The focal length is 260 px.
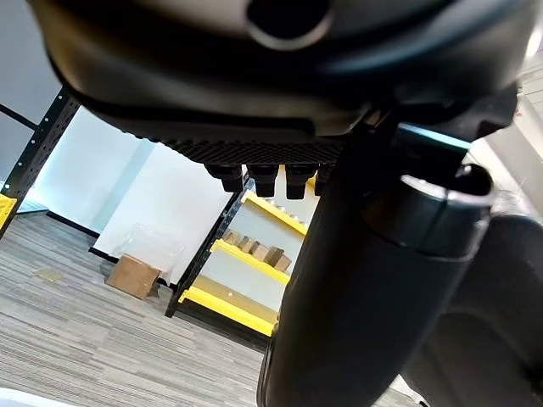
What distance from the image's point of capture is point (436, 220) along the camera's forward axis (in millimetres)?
61

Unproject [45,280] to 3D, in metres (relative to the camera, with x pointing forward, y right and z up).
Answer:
(1.182, -1.091, -0.302)

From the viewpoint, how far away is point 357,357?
84mm

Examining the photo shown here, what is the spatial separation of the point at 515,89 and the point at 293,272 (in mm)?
82

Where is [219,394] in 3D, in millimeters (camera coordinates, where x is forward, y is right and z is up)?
(1141, -275, -799)

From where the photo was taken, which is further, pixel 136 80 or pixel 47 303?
pixel 47 303

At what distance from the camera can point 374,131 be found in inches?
2.53

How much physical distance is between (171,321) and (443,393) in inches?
59.74

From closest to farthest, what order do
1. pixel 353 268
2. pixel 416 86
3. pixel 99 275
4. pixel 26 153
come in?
pixel 416 86 → pixel 353 268 → pixel 26 153 → pixel 99 275

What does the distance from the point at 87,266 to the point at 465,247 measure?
1859 mm

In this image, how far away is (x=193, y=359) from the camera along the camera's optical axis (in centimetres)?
125.9

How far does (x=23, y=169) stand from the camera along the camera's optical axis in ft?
1.916

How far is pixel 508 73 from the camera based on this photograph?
50 mm

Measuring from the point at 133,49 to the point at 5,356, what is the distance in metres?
1.187

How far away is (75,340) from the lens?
38.35 inches

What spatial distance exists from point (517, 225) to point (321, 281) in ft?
0.318

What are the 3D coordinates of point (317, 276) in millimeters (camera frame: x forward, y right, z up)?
(84, 12, -20)

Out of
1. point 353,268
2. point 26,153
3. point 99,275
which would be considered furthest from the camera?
point 99,275

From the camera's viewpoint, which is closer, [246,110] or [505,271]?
[246,110]

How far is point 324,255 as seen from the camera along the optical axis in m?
0.081

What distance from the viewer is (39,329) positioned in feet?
3.039

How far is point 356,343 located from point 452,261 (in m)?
0.039

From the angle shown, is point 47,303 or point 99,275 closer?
point 47,303
